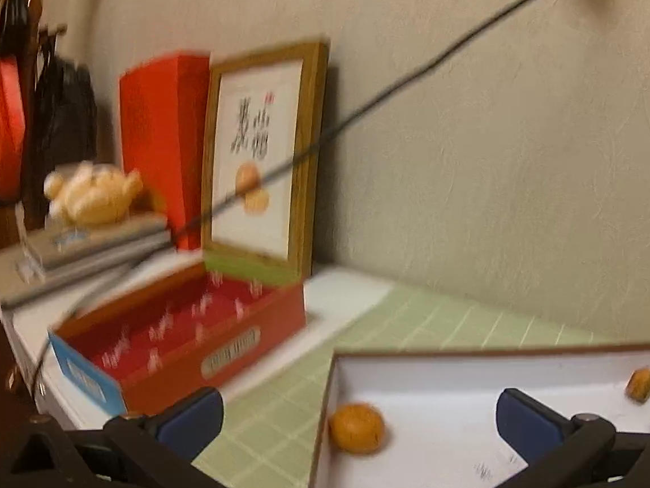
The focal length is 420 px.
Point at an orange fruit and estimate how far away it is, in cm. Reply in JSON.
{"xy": [357, 428], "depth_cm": 28.8}
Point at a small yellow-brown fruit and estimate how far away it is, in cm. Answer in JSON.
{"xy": [641, 383], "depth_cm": 31.9}
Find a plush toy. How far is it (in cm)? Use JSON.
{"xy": [90, 196], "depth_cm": 62.8}
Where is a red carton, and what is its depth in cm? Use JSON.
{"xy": [160, 145], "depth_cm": 67.1}
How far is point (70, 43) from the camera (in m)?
1.020
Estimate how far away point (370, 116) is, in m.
0.547
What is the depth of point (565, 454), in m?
0.077
